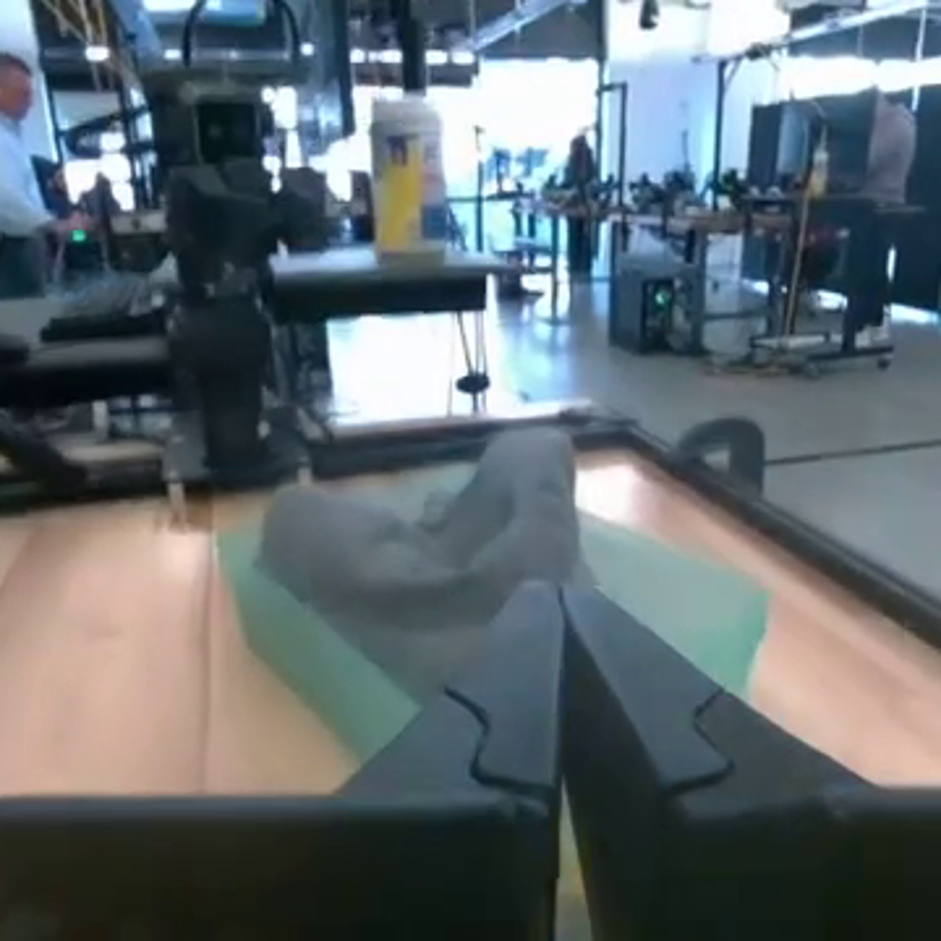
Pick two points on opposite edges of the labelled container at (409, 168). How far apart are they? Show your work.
Physical span ≈ 10.3 cm
Edge pixels: (371, 178), (442, 175)
Span in pixels = sqrt((442 - 371)^2 + (178 - 175)^2) = 71 px
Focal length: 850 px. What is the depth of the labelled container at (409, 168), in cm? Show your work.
Depth = focal length * physical span / span in pixels = 850 * 10.3 / 71 = 123.3 cm
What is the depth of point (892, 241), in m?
4.608
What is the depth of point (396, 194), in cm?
121.2
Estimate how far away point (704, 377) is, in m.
4.476
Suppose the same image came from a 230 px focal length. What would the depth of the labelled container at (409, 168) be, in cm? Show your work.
Depth = focal length * physical span / span in pixels = 230 * 10.3 / 71 = 33.4 cm
